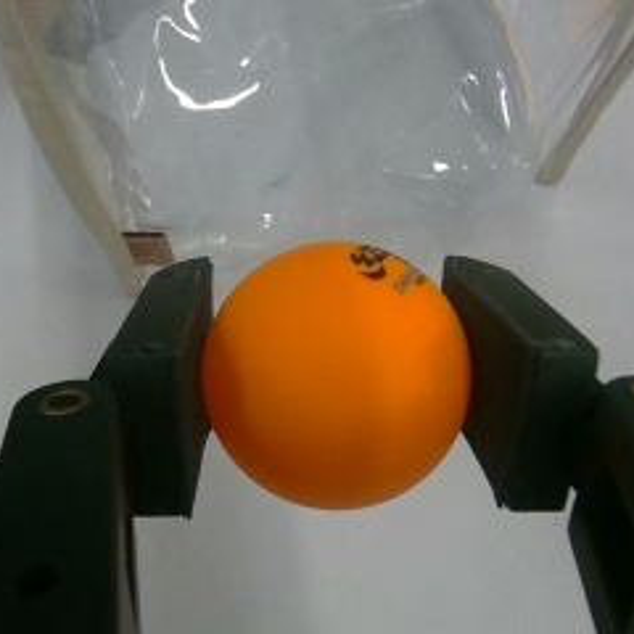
Suppose the small tag at (149,246) and the orange ball traded spots. Would the small tag at (149,246) then be nearer the camera than the orange ball?
yes

Which way in the image should the small tag at (149,246) be dragged so it ends up nearer the orange ball, right or left?
right

Consider two claims. First: the small tag at (149,246) is farther from the lens than the orange ball. Second: the orange ball is farther from the lens than the small tag at (149,246). Which one is wrong, the second claim or the first claim?
the second claim

Put a dot at the midpoint of the small tag at (149,246) and the orange ball: is the small tag at (149,246) to the dot's left or right?
left

Which side of the photo, top or bottom, should a crop start from so that the orange ball disappears before the small tag at (149,246)?
bottom

